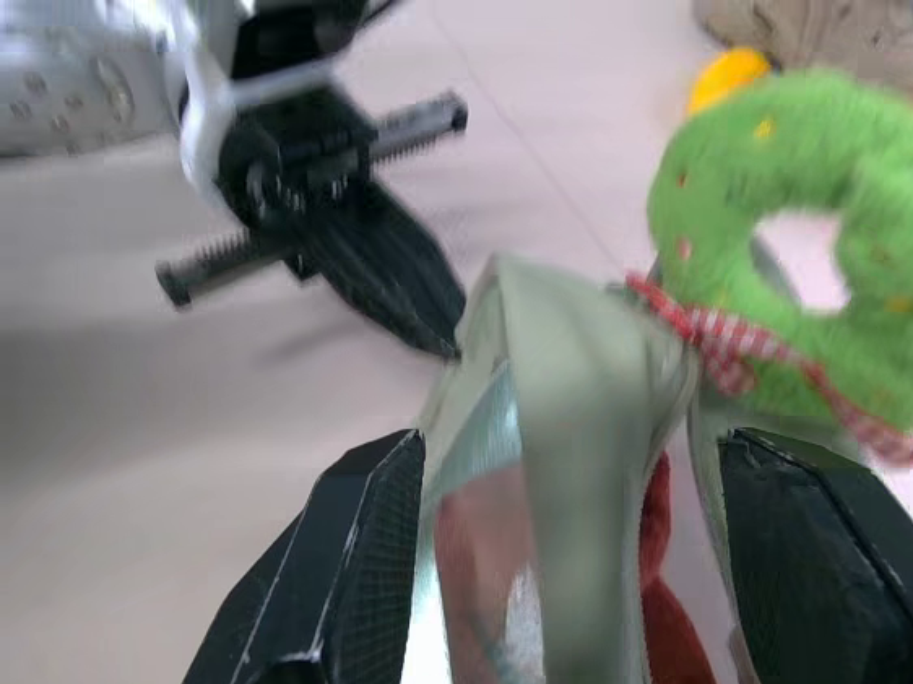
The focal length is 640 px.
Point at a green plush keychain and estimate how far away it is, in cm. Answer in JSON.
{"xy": [809, 142], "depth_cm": 12.5}
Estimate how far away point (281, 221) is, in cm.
21.4
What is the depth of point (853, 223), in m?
0.125
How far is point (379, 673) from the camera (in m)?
0.070
